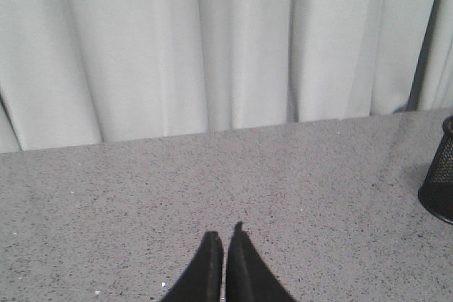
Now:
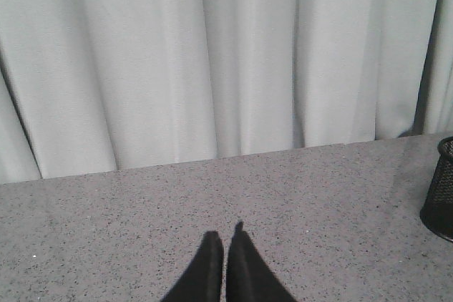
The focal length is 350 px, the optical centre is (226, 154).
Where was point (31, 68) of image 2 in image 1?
[6, 29]
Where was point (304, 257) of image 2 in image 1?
[299, 237]
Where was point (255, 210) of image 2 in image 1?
[248, 187]
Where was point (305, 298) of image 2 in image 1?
[299, 279]
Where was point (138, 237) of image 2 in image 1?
[126, 214]
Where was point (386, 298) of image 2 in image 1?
[382, 279]
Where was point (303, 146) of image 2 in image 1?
[296, 120]
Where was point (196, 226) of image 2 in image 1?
[187, 203]
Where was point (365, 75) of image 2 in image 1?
[364, 47]
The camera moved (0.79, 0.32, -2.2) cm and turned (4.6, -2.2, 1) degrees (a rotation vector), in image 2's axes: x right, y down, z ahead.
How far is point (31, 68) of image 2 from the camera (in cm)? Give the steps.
In image 1: (6, 29)
Lens distortion: small
Without the rotation = (6, 29) rotated by (-4.6, 2.2, -1) degrees = (27, 66)
Shift in x = 27 - 31 = -4 px, too small to triangulate
Depth by eye ≈ 44.1 cm
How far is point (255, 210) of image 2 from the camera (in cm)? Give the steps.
In image 1: (248, 187)
Lens distortion: small
Without the rotation = (248, 187) rotated by (-4.6, 2.2, -1) degrees = (263, 215)
Shift in x = 263 - 255 = 8 px, too small to triangulate
Depth by eye ≈ 44.9 cm
